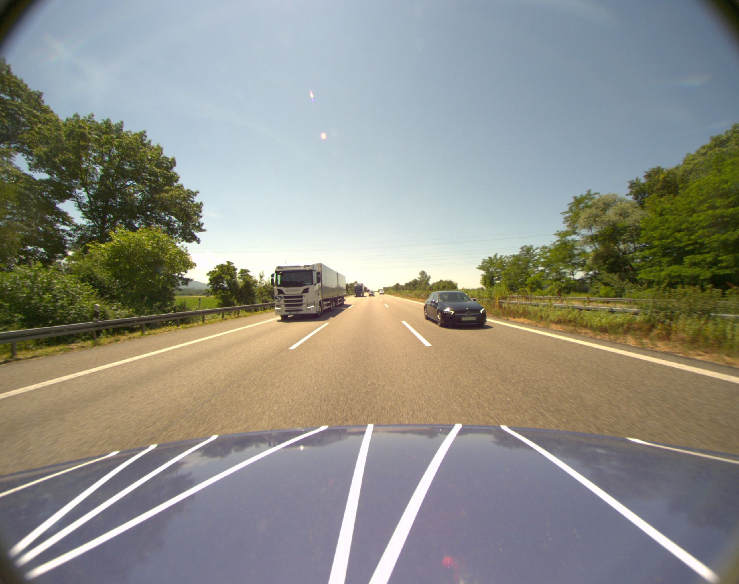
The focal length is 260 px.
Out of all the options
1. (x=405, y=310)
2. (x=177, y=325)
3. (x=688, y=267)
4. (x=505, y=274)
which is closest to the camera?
(x=177, y=325)

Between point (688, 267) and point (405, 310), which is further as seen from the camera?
point (688, 267)

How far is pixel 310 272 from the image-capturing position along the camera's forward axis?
1537 cm

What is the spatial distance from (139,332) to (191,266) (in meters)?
5.90

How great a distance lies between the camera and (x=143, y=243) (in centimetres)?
1442

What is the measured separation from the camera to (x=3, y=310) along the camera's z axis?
919 centimetres

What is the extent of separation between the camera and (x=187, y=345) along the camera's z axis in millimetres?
8986

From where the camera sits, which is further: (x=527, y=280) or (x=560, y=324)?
(x=527, y=280)

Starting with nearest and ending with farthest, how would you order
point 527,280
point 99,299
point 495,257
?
1. point 99,299
2. point 527,280
3. point 495,257

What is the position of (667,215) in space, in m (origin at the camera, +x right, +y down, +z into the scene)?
(33.36, -8.94, 29.18)

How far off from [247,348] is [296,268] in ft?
25.9

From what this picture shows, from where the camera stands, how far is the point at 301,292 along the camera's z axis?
15039mm

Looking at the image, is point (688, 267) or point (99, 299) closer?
point (99, 299)

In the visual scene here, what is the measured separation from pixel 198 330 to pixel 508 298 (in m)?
17.6

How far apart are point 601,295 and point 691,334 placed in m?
33.9

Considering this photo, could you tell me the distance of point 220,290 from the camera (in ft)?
72.9

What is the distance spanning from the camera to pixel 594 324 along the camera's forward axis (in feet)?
26.8

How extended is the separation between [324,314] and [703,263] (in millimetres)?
35955

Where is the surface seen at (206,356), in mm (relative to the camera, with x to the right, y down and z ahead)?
(-4611, 1711, 7266)

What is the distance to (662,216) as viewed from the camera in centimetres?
3227

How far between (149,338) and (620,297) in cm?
4255

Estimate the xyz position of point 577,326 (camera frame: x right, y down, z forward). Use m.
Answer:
(6.96, 1.06, 8.76)

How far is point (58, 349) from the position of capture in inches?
374
